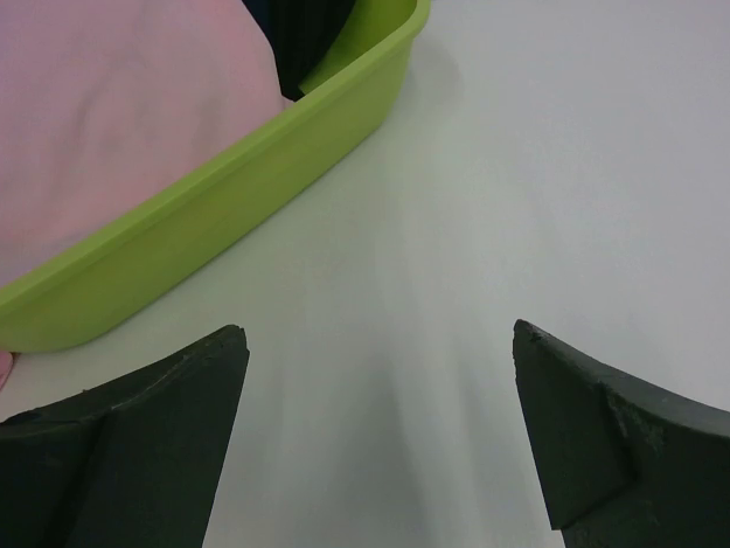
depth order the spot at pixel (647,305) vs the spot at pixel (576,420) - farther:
spot at pixel (647,305)
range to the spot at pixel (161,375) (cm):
9.9
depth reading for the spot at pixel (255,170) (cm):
24.0
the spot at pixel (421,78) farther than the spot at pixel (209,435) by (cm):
24.8
